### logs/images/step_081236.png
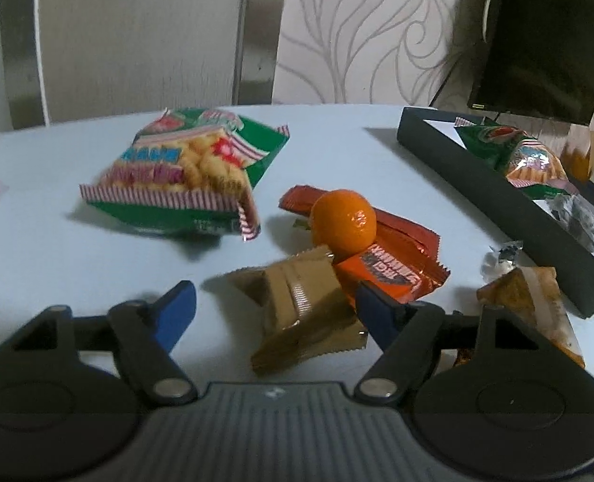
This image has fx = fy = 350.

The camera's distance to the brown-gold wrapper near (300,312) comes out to 154 mm.
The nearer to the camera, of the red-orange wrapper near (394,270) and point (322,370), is point (322,370).
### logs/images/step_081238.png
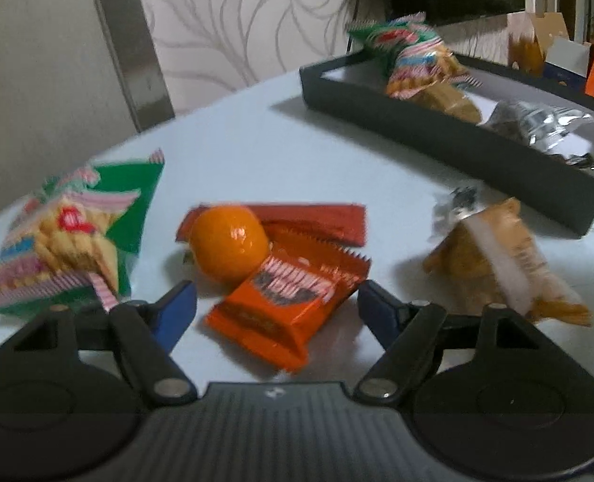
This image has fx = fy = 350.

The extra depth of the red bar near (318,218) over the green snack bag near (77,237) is 59 mm.
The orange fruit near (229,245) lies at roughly 164 mm from the camera.
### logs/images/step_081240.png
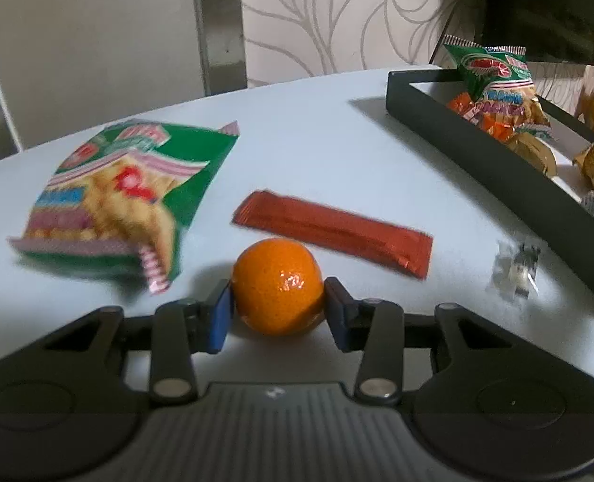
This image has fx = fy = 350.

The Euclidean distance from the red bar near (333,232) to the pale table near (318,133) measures 135 mm.
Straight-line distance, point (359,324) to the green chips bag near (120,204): 109 mm.
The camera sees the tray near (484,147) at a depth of 232 mm.
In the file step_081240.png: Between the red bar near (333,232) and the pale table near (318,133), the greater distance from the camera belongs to the pale table.
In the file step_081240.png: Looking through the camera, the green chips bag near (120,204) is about 138 mm away.
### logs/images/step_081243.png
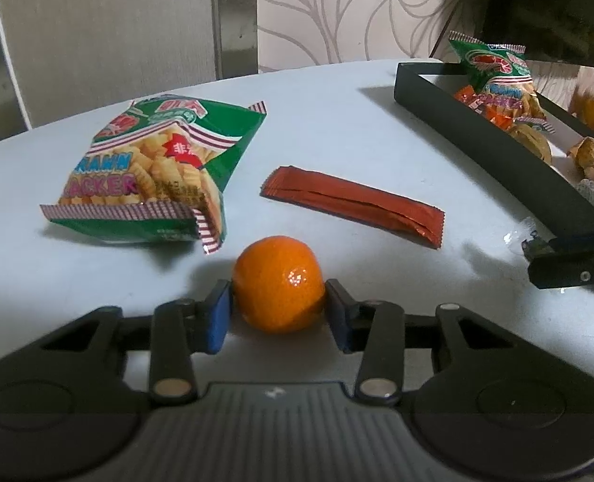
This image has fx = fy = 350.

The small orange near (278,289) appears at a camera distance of 129 mm.
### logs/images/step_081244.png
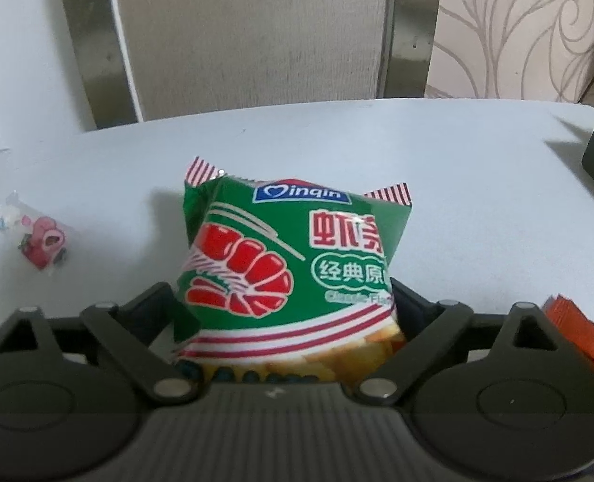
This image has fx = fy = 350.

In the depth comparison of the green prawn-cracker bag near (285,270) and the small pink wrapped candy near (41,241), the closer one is the green prawn-cracker bag.
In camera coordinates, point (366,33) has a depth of 316 mm.
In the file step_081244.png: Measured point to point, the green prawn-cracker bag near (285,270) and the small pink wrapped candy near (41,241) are 169 mm apart.
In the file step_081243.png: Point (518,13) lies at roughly 524 mm from the camera.
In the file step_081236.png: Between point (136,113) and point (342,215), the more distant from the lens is point (136,113).
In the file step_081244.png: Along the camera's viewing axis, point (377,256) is 107 mm out.
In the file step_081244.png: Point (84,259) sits 173 mm from the camera.
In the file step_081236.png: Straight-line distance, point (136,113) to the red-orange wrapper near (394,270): 405 mm.
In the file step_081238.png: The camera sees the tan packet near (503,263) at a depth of 129 mm.
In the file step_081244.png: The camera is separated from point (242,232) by 105 mm.
